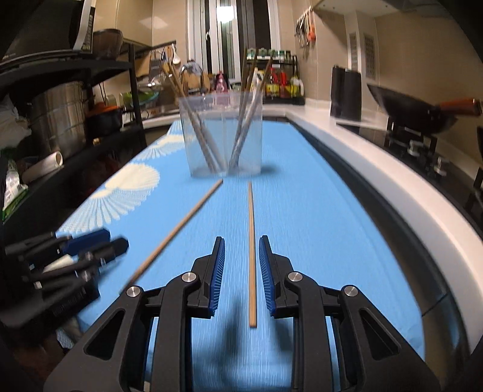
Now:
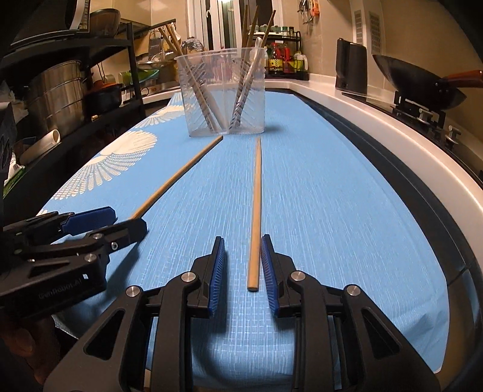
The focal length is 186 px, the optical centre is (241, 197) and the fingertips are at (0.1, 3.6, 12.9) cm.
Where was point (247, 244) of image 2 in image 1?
[246, 291]
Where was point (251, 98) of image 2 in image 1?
[249, 135]
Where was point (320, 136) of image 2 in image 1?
[313, 177]
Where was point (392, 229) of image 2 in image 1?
[371, 273]
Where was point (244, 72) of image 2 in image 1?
[242, 116]
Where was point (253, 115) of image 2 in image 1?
[250, 154]
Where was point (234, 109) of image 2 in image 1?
[233, 151]
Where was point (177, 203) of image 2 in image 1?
[183, 256]
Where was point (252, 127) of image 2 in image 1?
[249, 167]
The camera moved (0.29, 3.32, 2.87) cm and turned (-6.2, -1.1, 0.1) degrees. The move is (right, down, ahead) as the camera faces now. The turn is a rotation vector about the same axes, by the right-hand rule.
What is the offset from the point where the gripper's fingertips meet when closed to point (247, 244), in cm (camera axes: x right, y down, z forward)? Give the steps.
In image 1: (246, 291)
Lens distortion: too large to triangulate
Estimated depth ≈ 13.1 cm
Right of the camera = (x - centre x) · depth / focal length = (247 - 241) · 13.1 / 186 = 0.4 cm
Down from the camera = (y - centre y) · depth / focal length = (244 - 197) · 13.1 / 186 = 3.3 cm
From the fingertips = (right, down, depth) - fingertips = (0.4, 3.3, 13.1) - (0.1, 3.6, 12.9) = (0.3, -0.3, 0.2) cm
If I closed now, would that point be between the fingertips? yes
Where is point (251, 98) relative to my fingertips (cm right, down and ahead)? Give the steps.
In image 1: (249, 135)
Lens distortion: too large to triangulate
Estimated depth ≈ 28.0 cm
Right of the camera ≈ 1.8 cm
Down from the camera ≈ -16.8 cm
From the fingertips = (right, down, depth) - fingertips = (1.8, -16.8, 28.0) - (0.1, 3.6, 12.9) = (1.7, -20.4, 15.1) cm
If I closed now, would that point be between the fingertips? no
